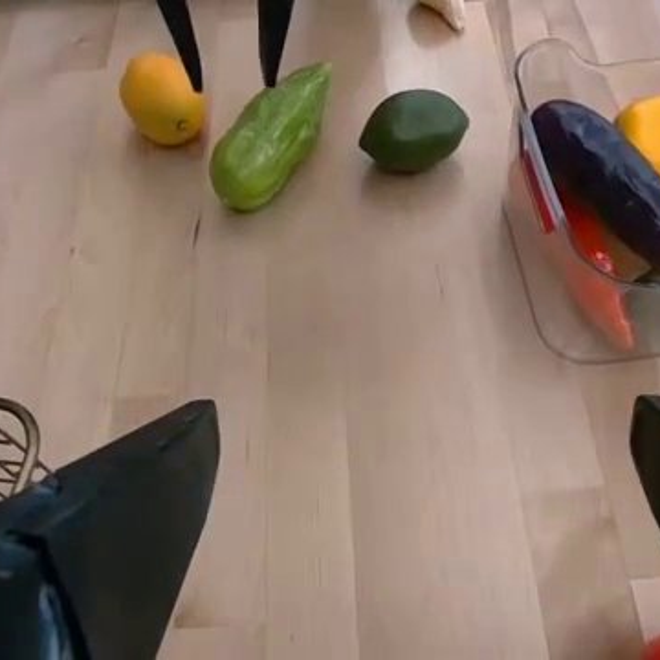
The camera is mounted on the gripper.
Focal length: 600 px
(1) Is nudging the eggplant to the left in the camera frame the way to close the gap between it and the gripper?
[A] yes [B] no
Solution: A
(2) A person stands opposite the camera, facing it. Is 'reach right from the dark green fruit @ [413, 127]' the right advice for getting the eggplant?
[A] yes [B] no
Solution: B
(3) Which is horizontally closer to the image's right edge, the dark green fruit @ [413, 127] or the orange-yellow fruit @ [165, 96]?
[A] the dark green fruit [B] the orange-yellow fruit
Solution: A
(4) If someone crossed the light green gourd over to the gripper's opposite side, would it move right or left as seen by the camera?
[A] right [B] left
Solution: A
